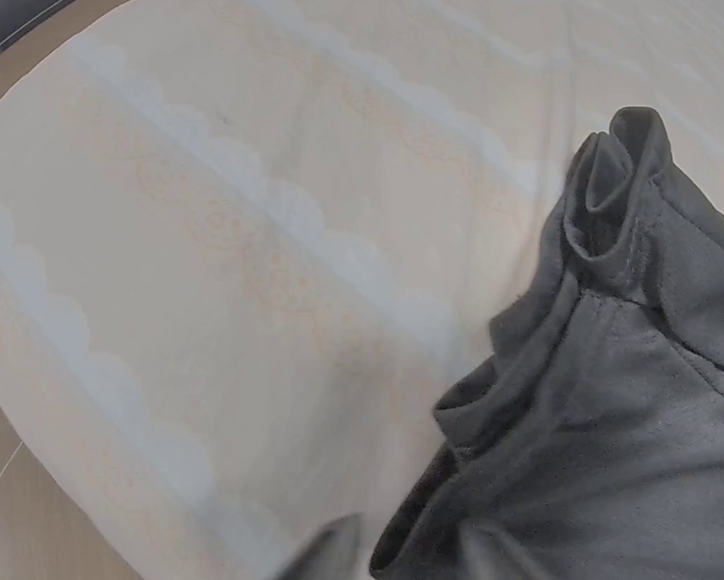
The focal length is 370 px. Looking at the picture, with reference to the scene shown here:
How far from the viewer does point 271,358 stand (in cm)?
10.2

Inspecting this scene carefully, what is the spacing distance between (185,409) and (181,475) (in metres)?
0.018

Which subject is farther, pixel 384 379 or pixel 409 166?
pixel 409 166

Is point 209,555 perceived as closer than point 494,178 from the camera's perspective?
Yes

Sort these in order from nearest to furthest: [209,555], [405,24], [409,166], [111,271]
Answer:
[209,555] < [111,271] < [409,166] < [405,24]

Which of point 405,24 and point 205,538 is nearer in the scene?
point 205,538

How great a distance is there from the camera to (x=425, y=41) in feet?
0.538

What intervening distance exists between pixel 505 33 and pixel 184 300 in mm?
208

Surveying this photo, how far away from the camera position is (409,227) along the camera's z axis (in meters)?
0.121

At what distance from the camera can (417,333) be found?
10.7 cm

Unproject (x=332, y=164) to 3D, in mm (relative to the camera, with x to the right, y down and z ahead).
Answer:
(-11, -44, 128)

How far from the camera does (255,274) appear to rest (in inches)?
4.36

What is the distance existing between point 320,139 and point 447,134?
0.049m

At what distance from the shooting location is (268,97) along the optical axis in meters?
0.138

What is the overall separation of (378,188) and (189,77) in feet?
0.314

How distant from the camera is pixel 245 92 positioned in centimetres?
13.8

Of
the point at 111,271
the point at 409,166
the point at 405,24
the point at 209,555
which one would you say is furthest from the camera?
the point at 405,24

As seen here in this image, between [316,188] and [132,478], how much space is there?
0.346ft

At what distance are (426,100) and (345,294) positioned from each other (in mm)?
94

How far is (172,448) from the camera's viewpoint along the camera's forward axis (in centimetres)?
9.1

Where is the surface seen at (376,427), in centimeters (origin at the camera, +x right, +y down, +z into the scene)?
(0.3, 3.7, 9.6)

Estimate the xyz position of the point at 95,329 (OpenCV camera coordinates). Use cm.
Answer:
(-8.2, 1.0, 10.1)

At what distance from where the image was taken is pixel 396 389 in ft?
0.329
